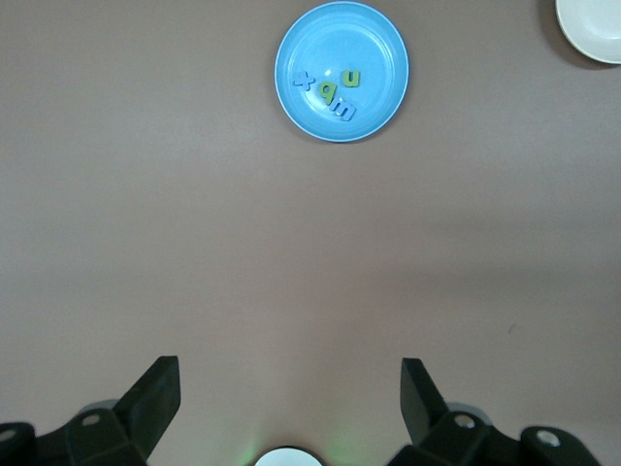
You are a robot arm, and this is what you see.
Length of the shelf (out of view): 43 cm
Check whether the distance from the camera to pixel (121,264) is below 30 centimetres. No
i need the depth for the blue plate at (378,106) Roughly 57.8 centimetres
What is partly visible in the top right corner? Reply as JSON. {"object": "white dish"}
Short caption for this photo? Toy letters on a blue plate
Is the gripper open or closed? The gripper is open.
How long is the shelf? 43 cm
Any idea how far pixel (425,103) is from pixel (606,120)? Roughly 27.6 centimetres
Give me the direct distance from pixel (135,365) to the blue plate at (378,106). Roughly 63.2 centimetres
